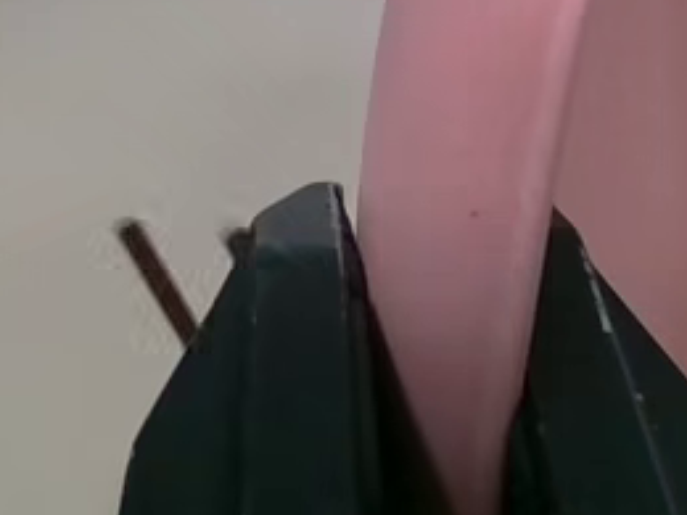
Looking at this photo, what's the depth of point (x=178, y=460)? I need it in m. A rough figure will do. 0.06
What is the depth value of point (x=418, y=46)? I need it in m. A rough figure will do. 0.07
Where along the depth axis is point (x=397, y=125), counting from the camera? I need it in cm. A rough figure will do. 7
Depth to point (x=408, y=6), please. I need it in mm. 71
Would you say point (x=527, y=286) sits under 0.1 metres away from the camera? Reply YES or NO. YES.
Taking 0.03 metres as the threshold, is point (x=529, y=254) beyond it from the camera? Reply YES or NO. YES.
